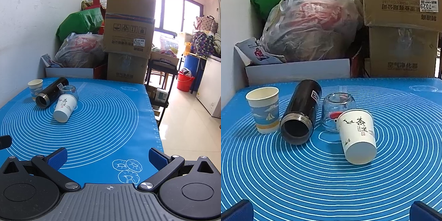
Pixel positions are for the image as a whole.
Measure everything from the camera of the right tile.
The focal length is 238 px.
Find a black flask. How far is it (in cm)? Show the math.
Pixel: (301, 111)
Endpoints: (287, 105), (315, 118)
Size in pixels = √((315 - 287)² + (118 - 105)²) = 31 px
Real size ≈ 6.2 cm
Depth = focal length · real size / size in pixels = 238 · 6.2 / 31 = 47.6 cm
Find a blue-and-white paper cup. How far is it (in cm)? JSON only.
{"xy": [263, 109], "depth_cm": 47.1}
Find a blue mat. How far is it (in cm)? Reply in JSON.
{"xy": [332, 193], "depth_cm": 35.1}
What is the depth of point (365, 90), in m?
0.680
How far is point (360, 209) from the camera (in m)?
0.320
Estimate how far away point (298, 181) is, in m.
0.376
